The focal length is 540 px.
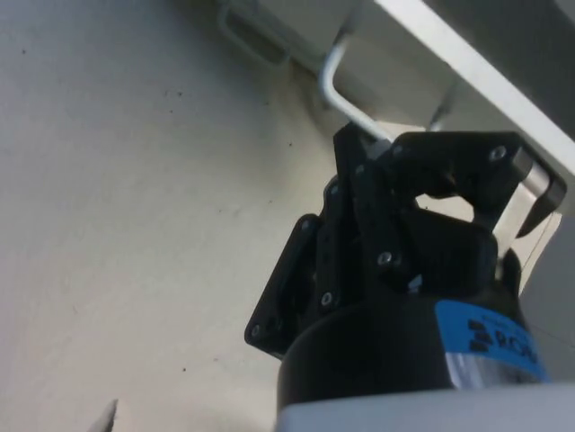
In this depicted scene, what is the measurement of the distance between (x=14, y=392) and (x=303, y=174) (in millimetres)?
339

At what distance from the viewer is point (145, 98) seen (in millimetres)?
486

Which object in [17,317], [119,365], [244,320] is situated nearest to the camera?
[17,317]

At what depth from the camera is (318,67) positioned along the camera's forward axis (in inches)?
20.32

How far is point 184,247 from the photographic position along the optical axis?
53.0 centimetres

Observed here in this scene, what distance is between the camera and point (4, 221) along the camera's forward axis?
0.467 meters

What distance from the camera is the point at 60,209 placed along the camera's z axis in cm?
48.1

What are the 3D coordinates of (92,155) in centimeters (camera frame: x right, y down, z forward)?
(-17.2, -6.2, 48.1)

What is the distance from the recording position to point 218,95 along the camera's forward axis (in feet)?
1.672

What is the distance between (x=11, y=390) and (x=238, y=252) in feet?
0.789

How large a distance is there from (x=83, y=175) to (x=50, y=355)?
168 millimetres

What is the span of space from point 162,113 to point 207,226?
0.374 feet

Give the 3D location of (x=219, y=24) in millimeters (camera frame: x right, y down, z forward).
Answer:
(-62, -180, 493)

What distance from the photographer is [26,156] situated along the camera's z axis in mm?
462

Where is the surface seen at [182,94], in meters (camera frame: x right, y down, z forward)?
(-0.097, -0.119, 0.498)

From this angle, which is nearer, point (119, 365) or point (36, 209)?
point (36, 209)

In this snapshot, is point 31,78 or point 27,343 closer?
point 31,78

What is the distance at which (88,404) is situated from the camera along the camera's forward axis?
52.8 centimetres

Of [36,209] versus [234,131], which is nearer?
[36,209]

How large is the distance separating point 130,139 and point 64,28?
0.102m

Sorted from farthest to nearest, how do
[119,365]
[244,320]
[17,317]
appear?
1. [244,320]
2. [119,365]
3. [17,317]

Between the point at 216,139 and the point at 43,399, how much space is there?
0.949 feet

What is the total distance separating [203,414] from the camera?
577mm
